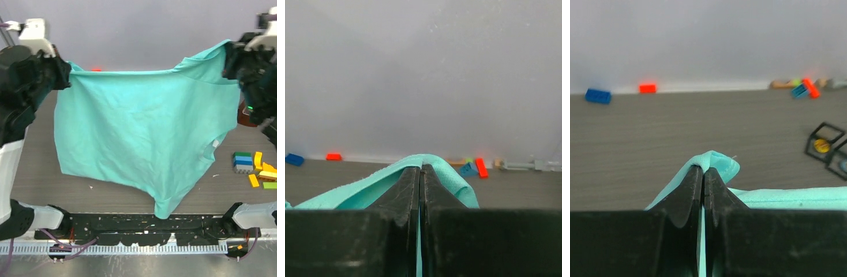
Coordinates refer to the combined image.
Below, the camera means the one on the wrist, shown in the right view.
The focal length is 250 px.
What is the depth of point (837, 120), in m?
0.811
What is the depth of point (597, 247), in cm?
3.1
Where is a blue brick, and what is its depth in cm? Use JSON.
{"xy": [598, 95], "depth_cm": 71.5}
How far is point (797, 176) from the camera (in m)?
0.697
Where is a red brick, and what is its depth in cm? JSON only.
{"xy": [647, 87], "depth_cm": 75.8}
